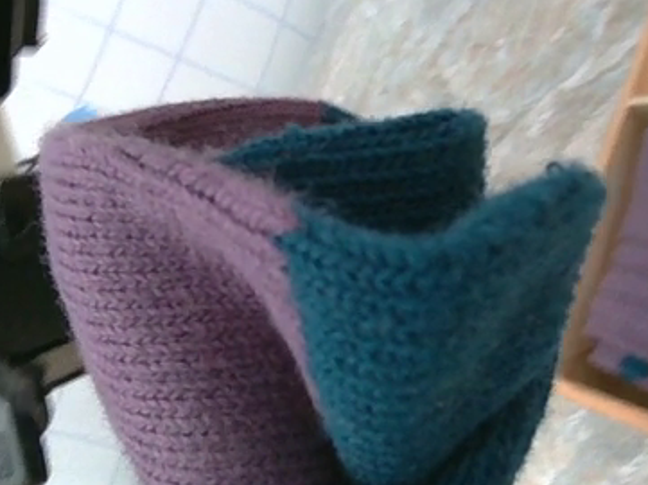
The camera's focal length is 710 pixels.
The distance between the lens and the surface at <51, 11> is 71 cm.
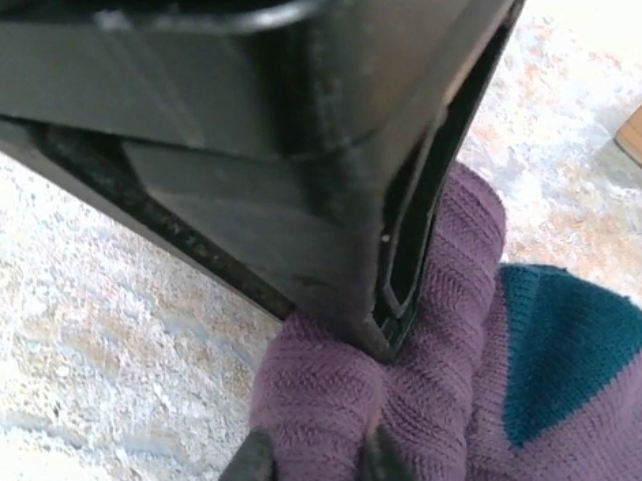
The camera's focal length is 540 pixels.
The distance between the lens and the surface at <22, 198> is 13 cm.
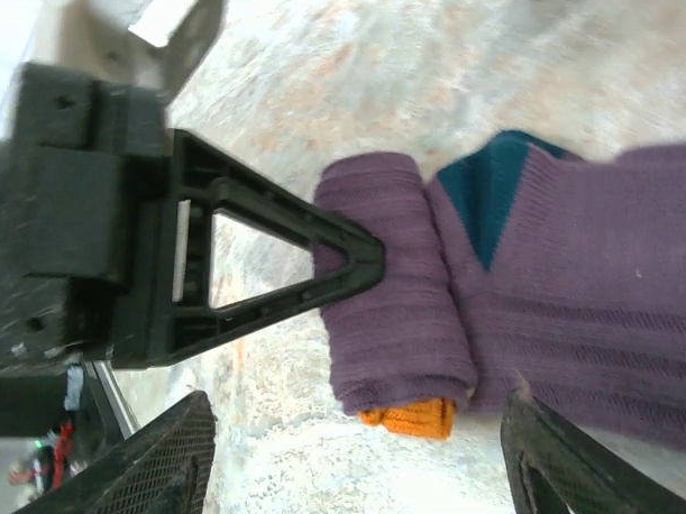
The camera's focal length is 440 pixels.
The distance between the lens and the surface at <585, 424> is 12 cm.
